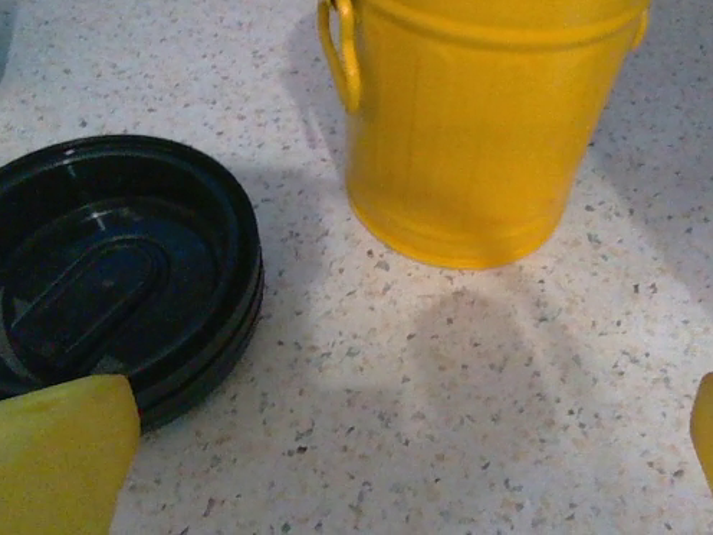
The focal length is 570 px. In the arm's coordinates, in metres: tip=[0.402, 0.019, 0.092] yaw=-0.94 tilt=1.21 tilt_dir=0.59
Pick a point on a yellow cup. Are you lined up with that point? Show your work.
Yellow cup: at (475, 75)
Spot straight below the gripper: (387, 526)
Offset right in the image ≈ 0.016 m
Offset up in the image ≈ 0.083 m
Image right, in the arm's axes = (cos(yaw), sin(yaw)) = (cos(-0.94), sin(-0.94)) = (0.590, -0.808)
Image up, in the arm's axes = (-sin(yaw), cos(yaw)) = (0.808, 0.590)
Move = offset right × image right + offset up × image up = 0.016 × (0.590, -0.808) + 0.083 × (0.808, 0.590) = (0.077, 0.036) m
Target = tip + move = (0.402, 0.019) + (0.077, 0.036) = (0.479, 0.055) m
Length of the move = √(0.077² + 0.036²) = 0.085 m
Lined up (within 0.02 m)? 0.085 ≥ 0.02, so no
